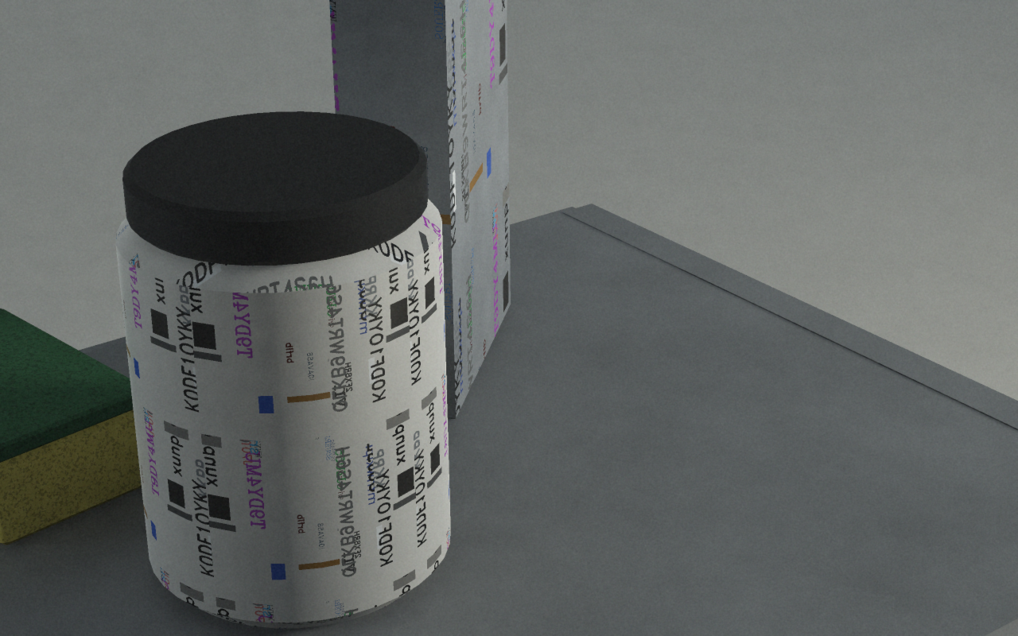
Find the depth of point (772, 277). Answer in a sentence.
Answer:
Its depth is about 149.7 cm.
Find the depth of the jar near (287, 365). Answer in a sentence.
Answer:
Its depth is about 49.6 cm.
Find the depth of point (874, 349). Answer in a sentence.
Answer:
Its depth is about 69.3 cm.
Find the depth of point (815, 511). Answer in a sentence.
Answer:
Its depth is about 59.1 cm.
